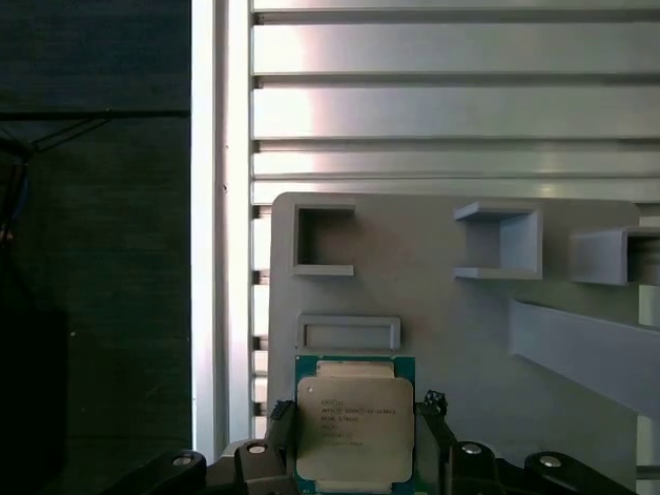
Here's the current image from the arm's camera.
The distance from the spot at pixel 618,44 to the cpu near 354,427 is 27.3 centimeters.
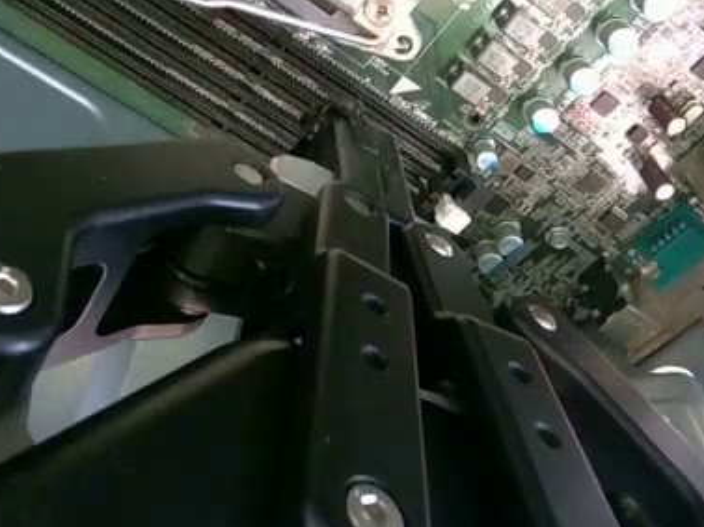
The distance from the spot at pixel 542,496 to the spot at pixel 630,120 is 16.9 centimeters.
